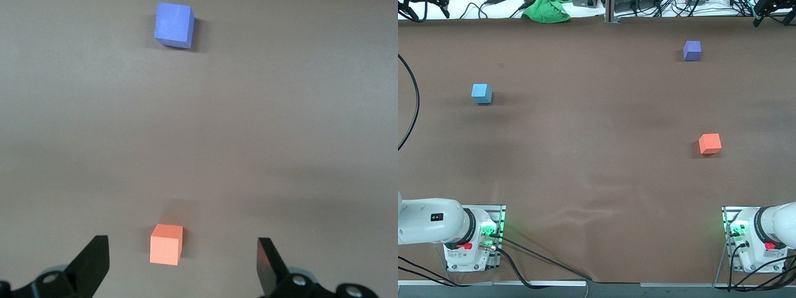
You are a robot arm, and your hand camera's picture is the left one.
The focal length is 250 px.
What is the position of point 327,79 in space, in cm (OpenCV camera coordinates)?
(25.7, -13.9, 50.1)

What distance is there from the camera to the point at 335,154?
0.527 m

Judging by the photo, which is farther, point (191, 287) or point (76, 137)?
point (191, 287)

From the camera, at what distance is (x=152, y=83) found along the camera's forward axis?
530 millimetres

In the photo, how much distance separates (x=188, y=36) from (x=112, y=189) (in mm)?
370

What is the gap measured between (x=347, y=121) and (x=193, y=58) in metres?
0.340

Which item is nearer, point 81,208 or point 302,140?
point 302,140

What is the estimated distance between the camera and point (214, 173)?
1.823ft

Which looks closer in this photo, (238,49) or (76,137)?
(238,49)

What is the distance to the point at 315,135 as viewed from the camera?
52.3cm

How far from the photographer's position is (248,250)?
0.585m

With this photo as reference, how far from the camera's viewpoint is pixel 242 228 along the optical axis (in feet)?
1.886

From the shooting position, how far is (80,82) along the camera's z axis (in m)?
0.542

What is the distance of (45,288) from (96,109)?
0.498m

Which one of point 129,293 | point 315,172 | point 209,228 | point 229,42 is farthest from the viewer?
point 129,293

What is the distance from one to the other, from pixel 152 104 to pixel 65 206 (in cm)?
32.4

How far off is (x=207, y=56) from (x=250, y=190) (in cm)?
30.0

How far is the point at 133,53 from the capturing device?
1.711ft

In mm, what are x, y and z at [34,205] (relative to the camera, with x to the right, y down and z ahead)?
(-395, 135, 606)

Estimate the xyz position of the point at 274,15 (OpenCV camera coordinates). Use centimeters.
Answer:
(14.7, -26.0, 48.7)

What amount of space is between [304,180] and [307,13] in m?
0.335

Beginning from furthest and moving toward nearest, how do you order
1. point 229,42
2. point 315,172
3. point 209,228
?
1. point 209,228
2. point 315,172
3. point 229,42

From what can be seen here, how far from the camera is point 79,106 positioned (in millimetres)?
552
